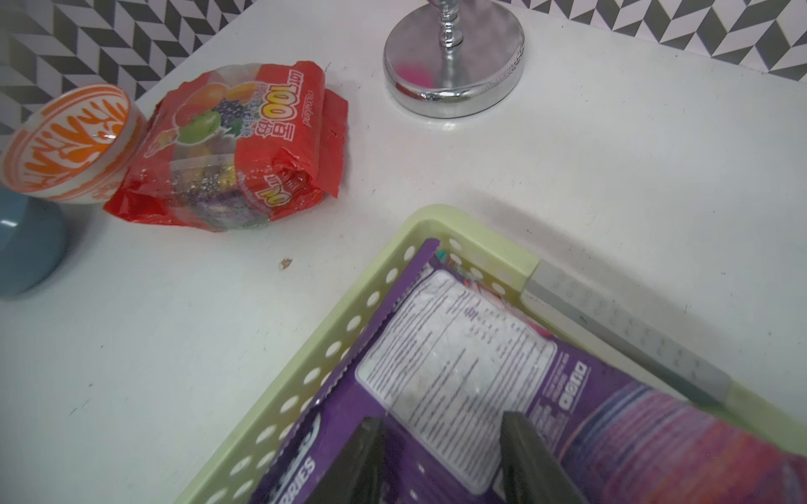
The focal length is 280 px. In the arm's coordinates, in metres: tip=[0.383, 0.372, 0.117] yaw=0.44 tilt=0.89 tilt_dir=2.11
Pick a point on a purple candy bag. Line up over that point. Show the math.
Purple candy bag: pixel (459, 362)
Where the gripper would land: (428, 421)
Error right in the image ≈ 0.013 m
Error up in the image ≈ 0.020 m
Image right, in the arm's axes = (cos(yaw), sin(yaw)) = (cos(0.44), sin(0.44)) = (0.905, 0.426)
Image up, in the arm's axes = (-sin(yaw), cos(yaw)) = (-0.426, 0.905)
Move = error right × image right + error up × image up = 0.013 × (0.905, 0.426) + 0.020 × (-0.426, 0.905) = (0.003, 0.024) m
Goal = tip + move = (0.383, 0.372) + (0.003, 0.024) = (0.386, 0.396) m
Length of the move = √(0.003² + 0.024²) = 0.024 m
Lined up before moving (within 0.02 m)? 0.024 ≥ 0.02, so no
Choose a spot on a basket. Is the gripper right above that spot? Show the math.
Basket: pixel (459, 218)
Where the gripper would land: (428, 421)
Error right in the image ≈ 0.015 m
Error up in the image ≈ 0.087 m
Image right, in the arm's axes = (cos(yaw), sin(yaw)) = (cos(0.44), sin(0.44)) = (0.905, 0.426)
Image up, in the arm's axes = (-sin(yaw), cos(yaw)) = (-0.426, 0.905)
Move = error right × image right + error up × image up = 0.015 × (0.905, 0.426) + 0.087 × (-0.426, 0.905) = (-0.023, 0.085) m
Goal = tip + move = (0.383, 0.372) + (-0.023, 0.085) = (0.360, 0.457) m
Length of the move = √((-0.023)² + 0.085²) = 0.088 m
Lined up (within 0.02 m)? 0.088 ≥ 0.02, so no
